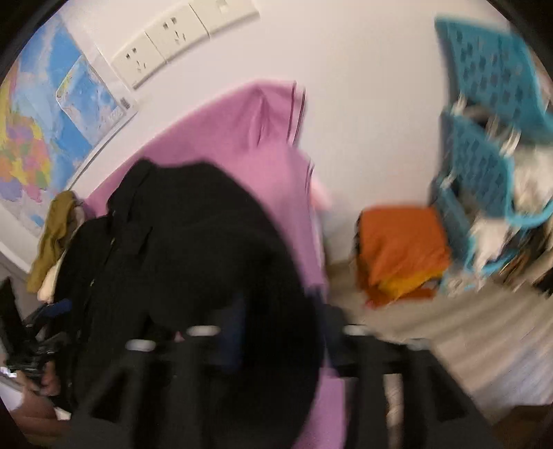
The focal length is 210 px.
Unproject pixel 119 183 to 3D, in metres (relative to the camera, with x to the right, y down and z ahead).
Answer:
(-0.379, -0.124, 0.388)

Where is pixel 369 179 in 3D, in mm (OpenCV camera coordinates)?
(225, -139, 480)

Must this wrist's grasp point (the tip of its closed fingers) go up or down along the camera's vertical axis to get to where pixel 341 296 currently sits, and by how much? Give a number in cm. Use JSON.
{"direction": "down", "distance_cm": 19.2}

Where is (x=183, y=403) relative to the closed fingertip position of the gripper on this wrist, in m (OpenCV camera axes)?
(-0.027, 0.010, -0.089)

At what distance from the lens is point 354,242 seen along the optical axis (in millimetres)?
661

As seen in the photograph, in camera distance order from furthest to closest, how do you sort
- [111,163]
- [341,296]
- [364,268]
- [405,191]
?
1. [341,296]
2. [364,268]
3. [405,191]
4. [111,163]

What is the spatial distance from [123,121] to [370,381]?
51.1 centimetres

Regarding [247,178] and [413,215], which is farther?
[413,215]

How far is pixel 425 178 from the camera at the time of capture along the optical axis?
0.471 m

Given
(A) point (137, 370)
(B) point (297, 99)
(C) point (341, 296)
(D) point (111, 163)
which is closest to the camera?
(A) point (137, 370)

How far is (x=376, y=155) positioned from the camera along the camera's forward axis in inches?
16.74

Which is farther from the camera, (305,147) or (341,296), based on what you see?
(341,296)

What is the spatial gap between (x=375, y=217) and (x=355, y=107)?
32.3cm

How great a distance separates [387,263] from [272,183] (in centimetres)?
44.4

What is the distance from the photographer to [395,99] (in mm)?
317

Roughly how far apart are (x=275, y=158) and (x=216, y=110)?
188 millimetres

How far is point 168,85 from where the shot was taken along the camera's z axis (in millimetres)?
274

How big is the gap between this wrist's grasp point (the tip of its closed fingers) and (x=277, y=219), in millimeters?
77

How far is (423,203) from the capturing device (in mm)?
546

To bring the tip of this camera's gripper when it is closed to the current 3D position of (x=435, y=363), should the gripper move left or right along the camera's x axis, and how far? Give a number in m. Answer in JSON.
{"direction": "right", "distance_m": 0.055}

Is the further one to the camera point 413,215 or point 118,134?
point 413,215

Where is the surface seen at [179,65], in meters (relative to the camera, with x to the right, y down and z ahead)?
(-0.171, -0.294, 0.248)

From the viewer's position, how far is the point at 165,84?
0.269 m

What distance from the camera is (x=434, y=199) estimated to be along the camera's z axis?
0.521m

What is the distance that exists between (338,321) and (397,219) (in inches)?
21.90

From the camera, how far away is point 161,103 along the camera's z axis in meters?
0.298
